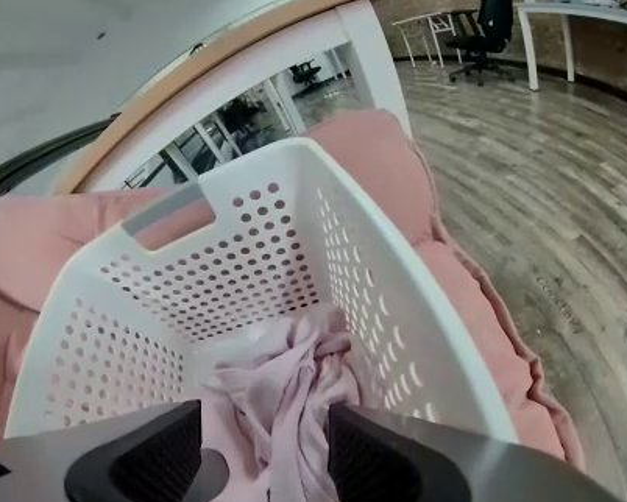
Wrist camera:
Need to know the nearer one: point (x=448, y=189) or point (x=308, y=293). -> point (x=308, y=293)
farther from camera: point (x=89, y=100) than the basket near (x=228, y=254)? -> Yes.
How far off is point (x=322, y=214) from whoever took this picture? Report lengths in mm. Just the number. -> 165
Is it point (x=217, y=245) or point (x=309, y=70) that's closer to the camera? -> point (x=217, y=245)
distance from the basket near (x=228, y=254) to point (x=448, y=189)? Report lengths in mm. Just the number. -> 1094
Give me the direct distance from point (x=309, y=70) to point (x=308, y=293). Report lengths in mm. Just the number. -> 5206
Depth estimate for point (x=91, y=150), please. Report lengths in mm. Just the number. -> 233
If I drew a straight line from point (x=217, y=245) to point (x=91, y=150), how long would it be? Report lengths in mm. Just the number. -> 269
